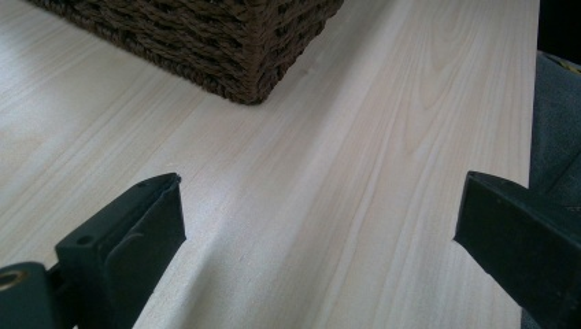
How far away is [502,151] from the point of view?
18.3 centimetres

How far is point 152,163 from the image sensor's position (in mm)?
145

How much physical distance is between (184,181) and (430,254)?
0.410 feet

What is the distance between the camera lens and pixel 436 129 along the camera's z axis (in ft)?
0.606

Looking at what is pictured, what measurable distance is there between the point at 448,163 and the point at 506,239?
118 mm

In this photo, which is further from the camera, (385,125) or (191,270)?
(385,125)

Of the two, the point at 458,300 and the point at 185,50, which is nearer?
the point at 458,300

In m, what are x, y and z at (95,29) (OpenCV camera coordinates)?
(-0.117, -0.081, 0.176)

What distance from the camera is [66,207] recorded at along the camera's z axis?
0.129 meters

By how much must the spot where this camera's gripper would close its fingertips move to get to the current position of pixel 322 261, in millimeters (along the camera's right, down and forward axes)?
(5, 36, 22)

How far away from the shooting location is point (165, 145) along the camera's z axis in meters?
0.151

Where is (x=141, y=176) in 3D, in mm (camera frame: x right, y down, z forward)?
(-71, 5, 141)

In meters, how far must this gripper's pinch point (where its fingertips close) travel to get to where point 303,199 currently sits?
0.037

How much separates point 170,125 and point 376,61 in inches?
5.63

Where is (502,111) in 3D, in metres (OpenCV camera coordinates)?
(0.144, -0.036, 0.201)

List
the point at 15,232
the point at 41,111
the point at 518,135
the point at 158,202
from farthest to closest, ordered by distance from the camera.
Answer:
the point at 518,135
the point at 41,111
the point at 15,232
the point at 158,202

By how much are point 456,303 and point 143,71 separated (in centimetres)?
20.3

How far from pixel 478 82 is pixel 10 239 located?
28.1 cm

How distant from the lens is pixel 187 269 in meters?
0.125

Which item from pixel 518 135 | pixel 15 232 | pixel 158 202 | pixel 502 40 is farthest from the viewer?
pixel 502 40

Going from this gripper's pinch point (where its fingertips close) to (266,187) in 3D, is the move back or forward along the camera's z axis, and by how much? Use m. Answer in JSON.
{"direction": "forward", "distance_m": 0.035}

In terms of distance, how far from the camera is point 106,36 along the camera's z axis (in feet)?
0.576

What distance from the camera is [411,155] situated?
17.2 cm

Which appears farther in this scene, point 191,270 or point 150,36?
point 150,36

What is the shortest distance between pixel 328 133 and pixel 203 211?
0.080 m

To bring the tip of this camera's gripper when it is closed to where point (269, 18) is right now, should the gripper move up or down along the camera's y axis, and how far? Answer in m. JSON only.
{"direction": "up", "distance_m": 0.076}

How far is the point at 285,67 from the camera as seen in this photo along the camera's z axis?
18.6cm
